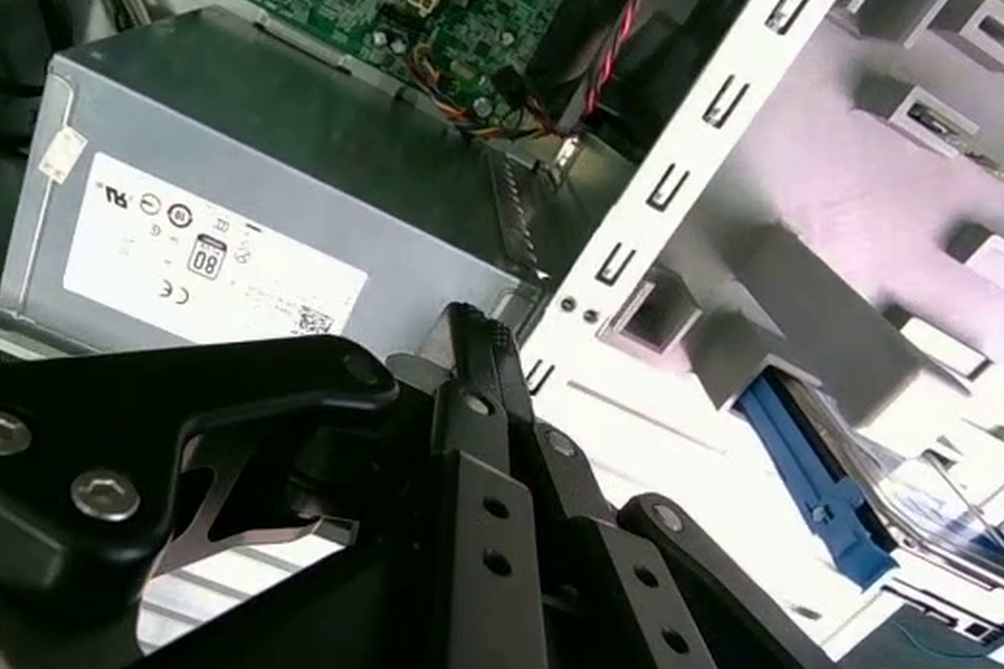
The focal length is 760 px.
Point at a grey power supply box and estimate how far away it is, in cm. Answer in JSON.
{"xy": [227, 191], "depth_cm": 20.0}
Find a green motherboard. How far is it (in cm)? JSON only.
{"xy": [476, 0], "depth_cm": 29.6}
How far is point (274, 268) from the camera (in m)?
0.210
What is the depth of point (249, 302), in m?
0.216
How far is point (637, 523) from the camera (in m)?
0.116
